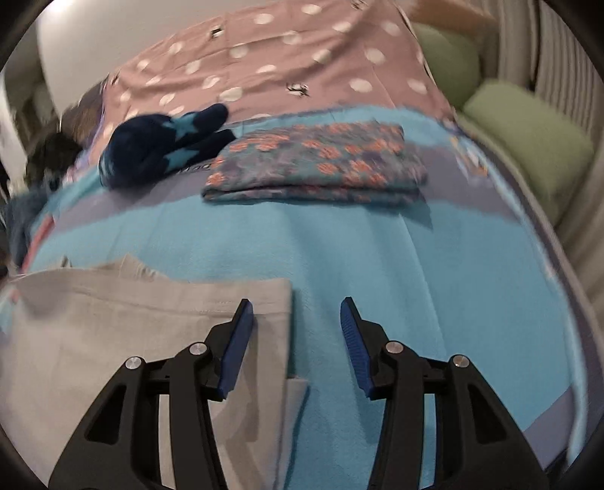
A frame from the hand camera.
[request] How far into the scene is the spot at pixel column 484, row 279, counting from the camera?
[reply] around 0.164 m
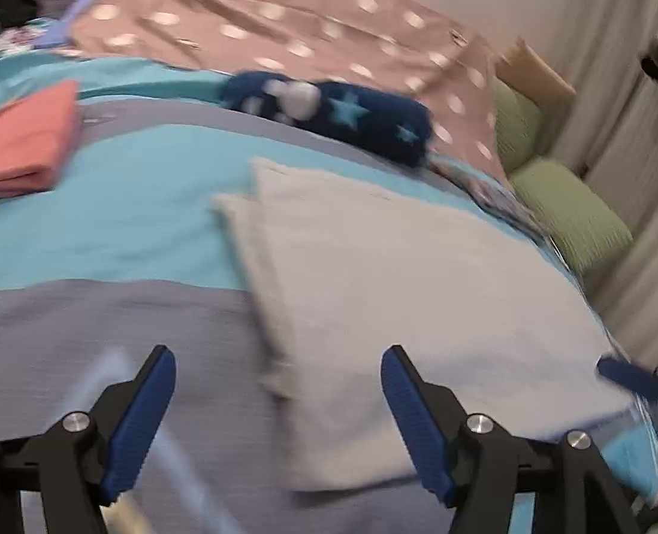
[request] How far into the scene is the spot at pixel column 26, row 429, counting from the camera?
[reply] around 0.113 m
